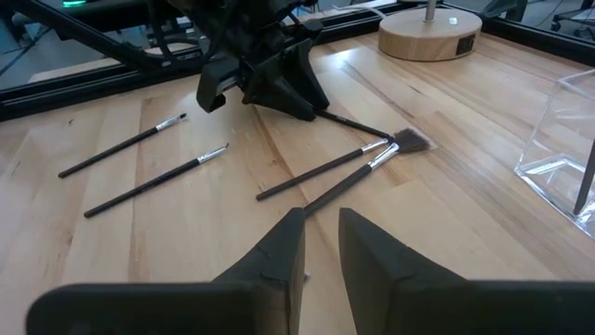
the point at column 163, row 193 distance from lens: 26.6 centimetres
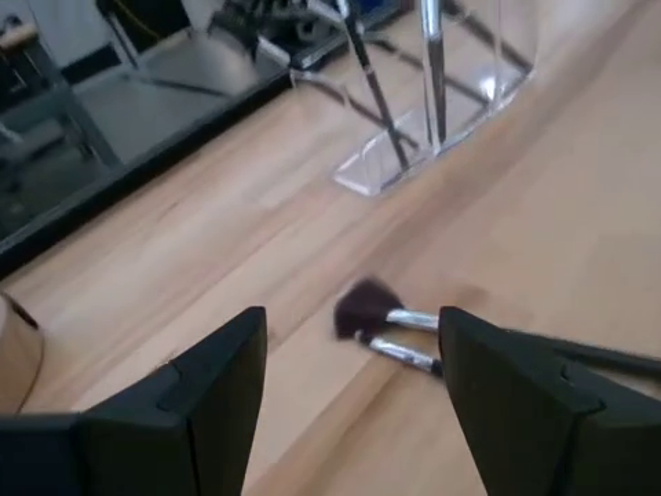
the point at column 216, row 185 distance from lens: 36.3 centimetres
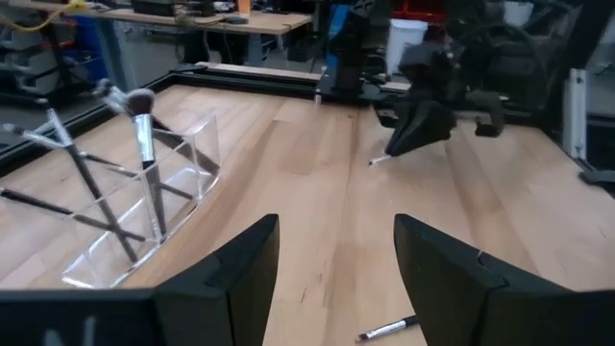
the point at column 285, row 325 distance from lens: 22.7 centimetres
